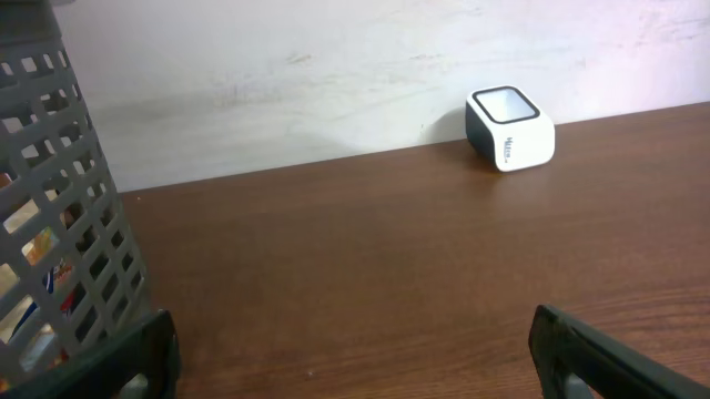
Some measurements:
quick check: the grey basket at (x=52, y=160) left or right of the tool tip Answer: left
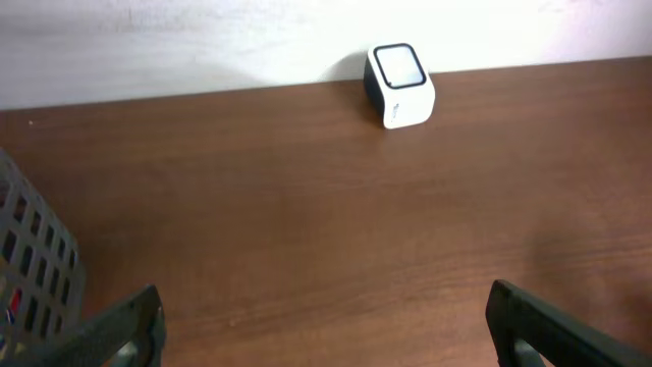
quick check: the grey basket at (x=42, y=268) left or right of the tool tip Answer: left
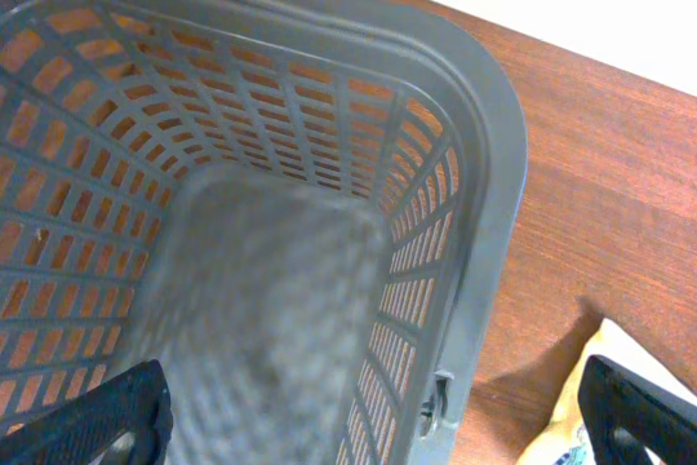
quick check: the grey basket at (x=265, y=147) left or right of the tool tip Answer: left
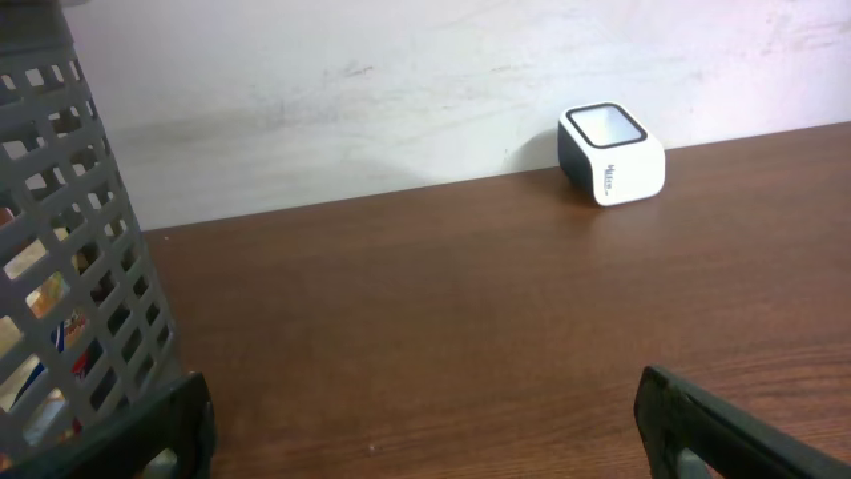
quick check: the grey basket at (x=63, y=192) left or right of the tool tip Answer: left
